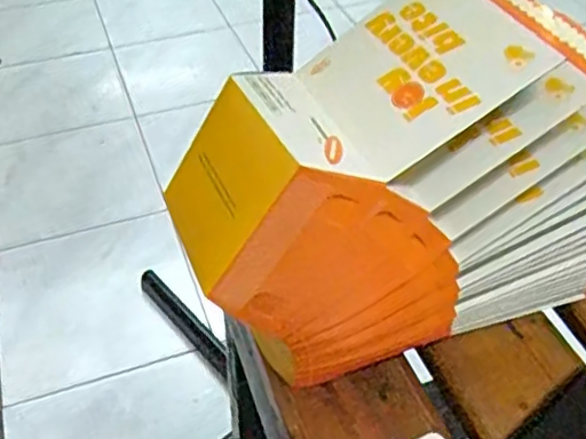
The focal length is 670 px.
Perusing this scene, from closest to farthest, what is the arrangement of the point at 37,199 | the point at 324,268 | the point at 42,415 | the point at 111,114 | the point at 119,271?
1. the point at 324,268
2. the point at 42,415
3. the point at 119,271
4. the point at 37,199
5. the point at 111,114

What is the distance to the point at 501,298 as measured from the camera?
0.45 meters

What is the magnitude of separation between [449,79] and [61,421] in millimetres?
759

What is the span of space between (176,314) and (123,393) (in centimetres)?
14.0

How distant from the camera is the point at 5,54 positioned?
1.51m

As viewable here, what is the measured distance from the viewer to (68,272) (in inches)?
42.09

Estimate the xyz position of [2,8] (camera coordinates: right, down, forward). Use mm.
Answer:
(-707, -514, 1579)

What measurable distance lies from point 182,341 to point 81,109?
0.67m

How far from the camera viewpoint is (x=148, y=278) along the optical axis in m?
1.06

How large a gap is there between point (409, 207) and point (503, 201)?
6.7 centimetres

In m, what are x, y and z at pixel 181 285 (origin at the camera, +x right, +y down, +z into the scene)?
(-0.182, 0.107, 1.097)

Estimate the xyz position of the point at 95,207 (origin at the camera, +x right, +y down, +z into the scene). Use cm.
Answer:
(-35.7, -2.2, 120.0)

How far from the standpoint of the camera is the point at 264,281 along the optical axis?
1.138 ft

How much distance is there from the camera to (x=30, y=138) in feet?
4.42

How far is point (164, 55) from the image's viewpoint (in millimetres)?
1611

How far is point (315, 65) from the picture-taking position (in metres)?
0.40

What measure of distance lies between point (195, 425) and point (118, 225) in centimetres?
41.0

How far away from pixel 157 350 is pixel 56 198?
0.41 m

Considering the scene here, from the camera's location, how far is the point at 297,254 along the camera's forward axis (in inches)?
13.49

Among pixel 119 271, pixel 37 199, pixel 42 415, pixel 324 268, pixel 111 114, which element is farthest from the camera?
pixel 111 114

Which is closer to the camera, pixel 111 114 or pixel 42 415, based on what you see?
pixel 42 415

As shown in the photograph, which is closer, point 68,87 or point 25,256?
point 25,256

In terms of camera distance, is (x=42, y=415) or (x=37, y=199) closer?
(x=42, y=415)
